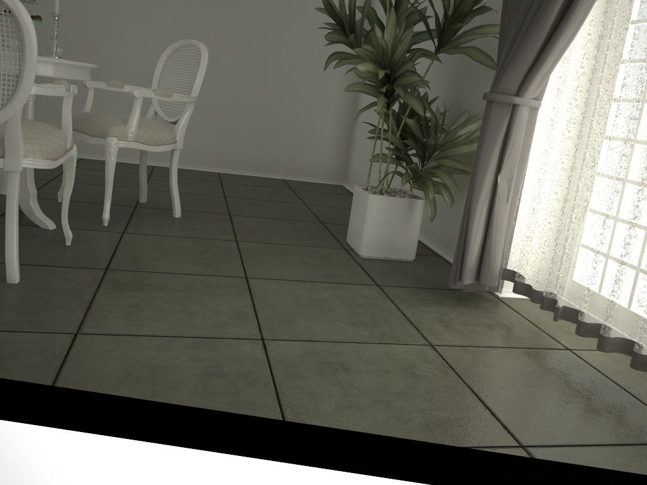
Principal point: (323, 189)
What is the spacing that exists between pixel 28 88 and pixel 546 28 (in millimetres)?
1900

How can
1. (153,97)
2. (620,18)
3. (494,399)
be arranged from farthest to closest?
(153,97) > (620,18) > (494,399)

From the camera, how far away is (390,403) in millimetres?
1584

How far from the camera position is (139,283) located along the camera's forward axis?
2216mm

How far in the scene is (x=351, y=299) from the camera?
2.39m

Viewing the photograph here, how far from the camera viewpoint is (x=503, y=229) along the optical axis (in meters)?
2.44

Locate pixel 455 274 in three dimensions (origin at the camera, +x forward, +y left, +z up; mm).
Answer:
(2496, -589, -379)

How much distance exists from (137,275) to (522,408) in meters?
1.54

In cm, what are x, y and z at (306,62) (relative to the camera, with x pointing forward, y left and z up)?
(530, 16, 121)

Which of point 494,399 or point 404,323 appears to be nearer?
point 494,399

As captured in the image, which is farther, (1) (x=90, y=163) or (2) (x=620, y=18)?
(1) (x=90, y=163)

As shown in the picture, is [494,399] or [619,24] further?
[619,24]

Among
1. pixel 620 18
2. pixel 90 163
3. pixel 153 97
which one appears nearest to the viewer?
pixel 620 18

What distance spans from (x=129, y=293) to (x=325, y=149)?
3555 mm

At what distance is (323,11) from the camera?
3012mm

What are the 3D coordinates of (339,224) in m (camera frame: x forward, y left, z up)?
(3.79, -0.11, -0.24)

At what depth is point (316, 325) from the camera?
6.74 feet

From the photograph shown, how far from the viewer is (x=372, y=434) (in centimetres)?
160

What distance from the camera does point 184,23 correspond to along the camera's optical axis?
16.4ft

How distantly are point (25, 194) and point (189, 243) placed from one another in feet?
2.71

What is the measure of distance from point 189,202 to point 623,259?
2734mm

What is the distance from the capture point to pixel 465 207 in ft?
8.05

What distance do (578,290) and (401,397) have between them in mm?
951
